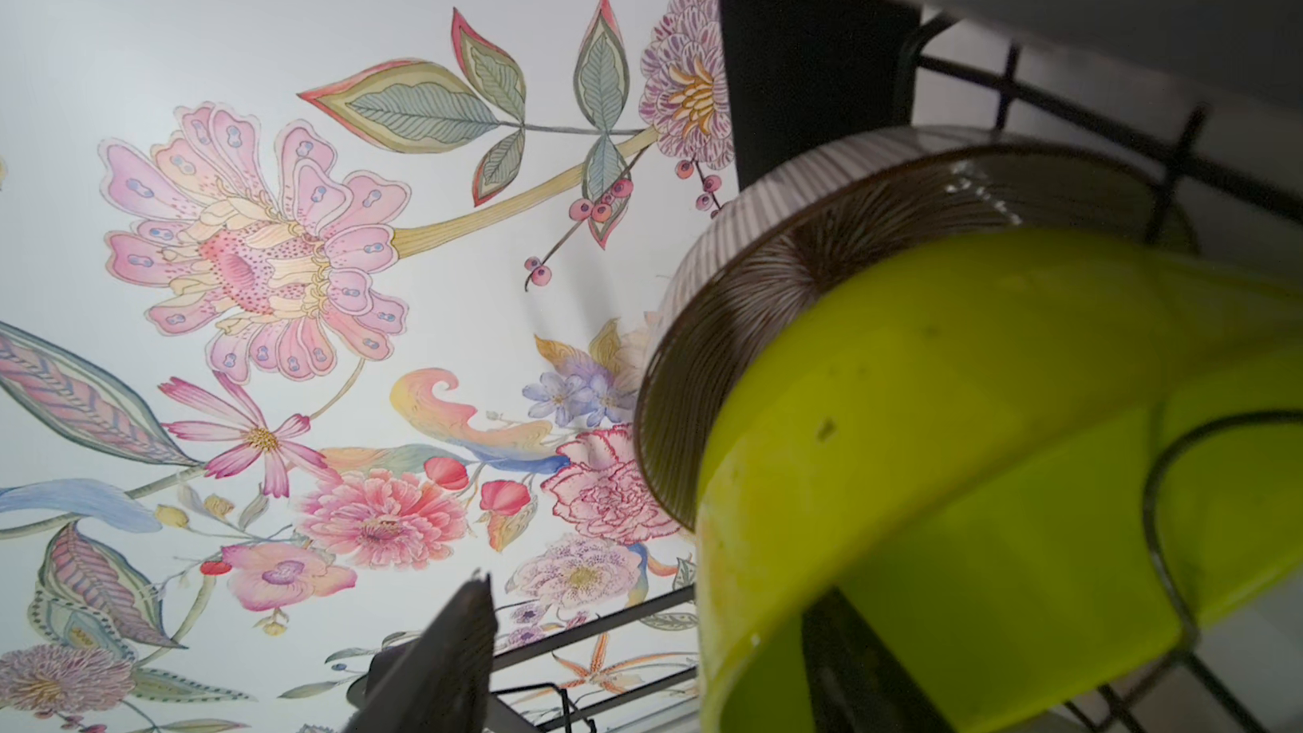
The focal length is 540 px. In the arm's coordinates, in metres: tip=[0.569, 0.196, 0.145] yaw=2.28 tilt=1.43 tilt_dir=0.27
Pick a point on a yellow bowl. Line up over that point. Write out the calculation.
Yellow bowl: pixel (940, 438)
Where the gripper would land: (1161, 428)
Error right in the image ≈ -0.026 m
Error up in the image ≈ 0.038 m
Image right, in the arm's axes = (cos(yaw), sin(yaw)) = (cos(2.28), sin(2.28)) = (-0.651, 0.759)
Image up, in the arm's axes = (-sin(yaw), cos(yaw)) = (-0.759, -0.651)
Move = error right * image right + error up * image up = -0.026 * (-0.651, 0.759) + 0.038 * (-0.759, -0.651) = (-0.012, -0.044) m
Target = tip + move = (0.569, 0.196) + (-0.012, -0.044) = (0.557, 0.152) m
Distance to move = sqrt((-0.012)^2 + (-0.044)^2) = 0.046 m
Lined up before the move (within 0.02 m)? 0.046 >= 0.02, so no
